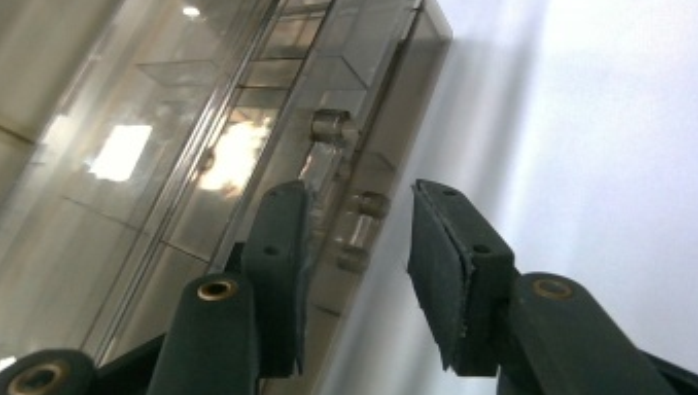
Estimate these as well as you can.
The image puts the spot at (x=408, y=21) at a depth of 20.3 cm.
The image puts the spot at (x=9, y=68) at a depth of 102.1 cm.
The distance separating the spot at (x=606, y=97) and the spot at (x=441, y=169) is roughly 7.1 cm.
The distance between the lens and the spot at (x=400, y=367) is 18.0 cm.
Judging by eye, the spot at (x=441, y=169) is 20.7 cm from the camera.
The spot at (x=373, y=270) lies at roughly 20.3 cm from the camera.
